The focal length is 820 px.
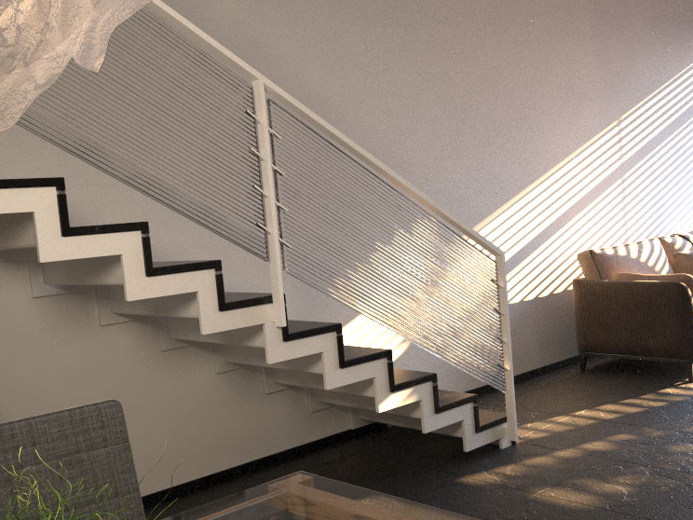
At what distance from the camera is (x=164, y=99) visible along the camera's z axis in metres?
3.02

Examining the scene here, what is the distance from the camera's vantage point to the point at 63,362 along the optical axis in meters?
3.73

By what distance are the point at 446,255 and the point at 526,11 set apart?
286 cm

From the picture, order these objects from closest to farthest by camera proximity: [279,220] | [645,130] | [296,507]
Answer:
[296,507] → [279,220] → [645,130]

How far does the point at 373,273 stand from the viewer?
371 centimetres

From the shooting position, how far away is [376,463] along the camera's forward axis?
4342 mm

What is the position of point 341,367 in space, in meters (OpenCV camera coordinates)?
(-0.02, 0.47, 3.63)

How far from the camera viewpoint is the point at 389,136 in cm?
512

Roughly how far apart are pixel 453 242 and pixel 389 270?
463 mm

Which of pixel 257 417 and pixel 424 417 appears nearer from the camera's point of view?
pixel 424 417

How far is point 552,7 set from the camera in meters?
6.31

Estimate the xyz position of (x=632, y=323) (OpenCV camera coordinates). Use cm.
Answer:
(201, 45, 572)

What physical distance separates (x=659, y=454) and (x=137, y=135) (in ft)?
9.58

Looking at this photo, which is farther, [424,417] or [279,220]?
[424,417]

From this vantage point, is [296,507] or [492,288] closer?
[296,507]

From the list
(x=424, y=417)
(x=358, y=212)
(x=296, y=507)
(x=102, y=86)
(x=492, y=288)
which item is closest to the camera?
(x=296, y=507)

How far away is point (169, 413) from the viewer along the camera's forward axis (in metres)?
4.08

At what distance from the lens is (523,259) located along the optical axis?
6.02 m

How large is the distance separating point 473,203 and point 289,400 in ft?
6.52

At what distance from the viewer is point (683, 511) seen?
332 cm

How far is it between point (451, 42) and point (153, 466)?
3316 mm

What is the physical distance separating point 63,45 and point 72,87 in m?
1.78

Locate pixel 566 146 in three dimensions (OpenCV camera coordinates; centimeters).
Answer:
(172, -88, 641)
